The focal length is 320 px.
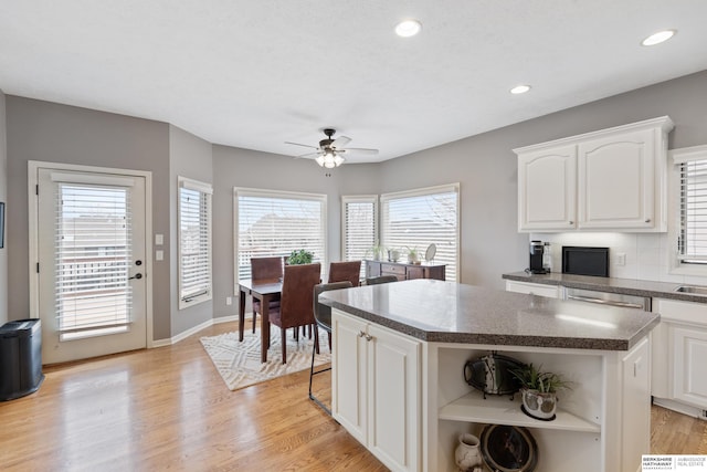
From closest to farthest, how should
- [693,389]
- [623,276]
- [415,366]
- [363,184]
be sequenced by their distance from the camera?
[415,366] → [693,389] → [623,276] → [363,184]

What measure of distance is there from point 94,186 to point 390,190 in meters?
4.15

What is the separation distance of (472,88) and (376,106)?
95 cm

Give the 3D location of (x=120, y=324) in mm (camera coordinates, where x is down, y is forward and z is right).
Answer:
(993, 3625, -2612)

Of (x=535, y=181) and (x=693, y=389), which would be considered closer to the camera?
(x=693, y=389)

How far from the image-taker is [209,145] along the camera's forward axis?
15.4 ft

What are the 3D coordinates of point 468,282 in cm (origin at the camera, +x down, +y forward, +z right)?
(65, 450, 161)

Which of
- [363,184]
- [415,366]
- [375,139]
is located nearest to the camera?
[415,366]

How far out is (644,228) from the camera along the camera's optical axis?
2.71 m

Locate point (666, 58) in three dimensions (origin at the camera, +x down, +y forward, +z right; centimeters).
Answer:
(-135, 245, 238)

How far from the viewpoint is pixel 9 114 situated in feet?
10.2

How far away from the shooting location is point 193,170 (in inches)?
171

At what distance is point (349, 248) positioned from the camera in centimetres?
602

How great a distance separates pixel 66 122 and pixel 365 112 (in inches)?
122

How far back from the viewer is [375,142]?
468 cm

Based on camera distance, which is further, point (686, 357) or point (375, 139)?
point (375, 139)

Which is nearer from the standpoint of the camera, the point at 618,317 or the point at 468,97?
the point at 618,317

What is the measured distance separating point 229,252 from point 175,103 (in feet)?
7.50

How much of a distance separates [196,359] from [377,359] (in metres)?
2.60

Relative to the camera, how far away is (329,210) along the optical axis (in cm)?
586

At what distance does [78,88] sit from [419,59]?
3.09m

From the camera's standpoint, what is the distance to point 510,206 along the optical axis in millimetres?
3982

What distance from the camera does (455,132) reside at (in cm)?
426
